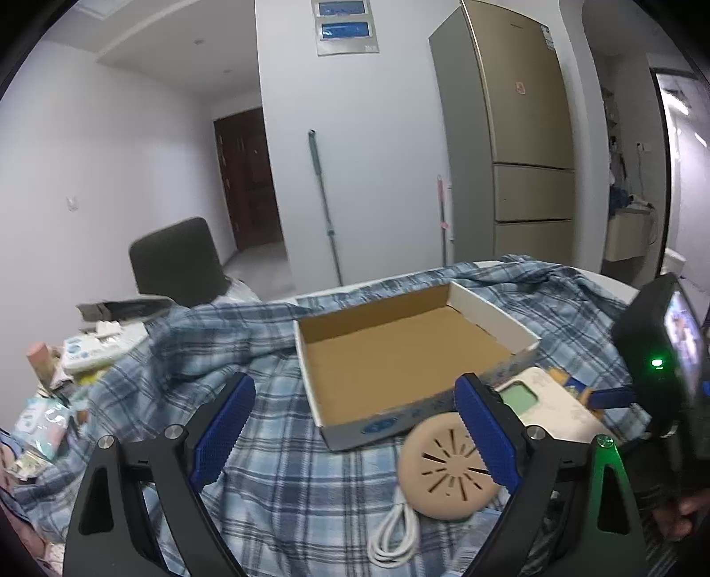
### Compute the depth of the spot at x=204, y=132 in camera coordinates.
About 110.1 in

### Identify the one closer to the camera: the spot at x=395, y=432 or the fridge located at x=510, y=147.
The spot at x=395, y=432

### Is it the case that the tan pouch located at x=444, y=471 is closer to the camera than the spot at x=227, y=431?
No

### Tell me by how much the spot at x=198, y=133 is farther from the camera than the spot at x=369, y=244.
About 44.8 in

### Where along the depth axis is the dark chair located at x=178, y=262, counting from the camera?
About 33.9 in

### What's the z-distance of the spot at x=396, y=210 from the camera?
About 55.7 in

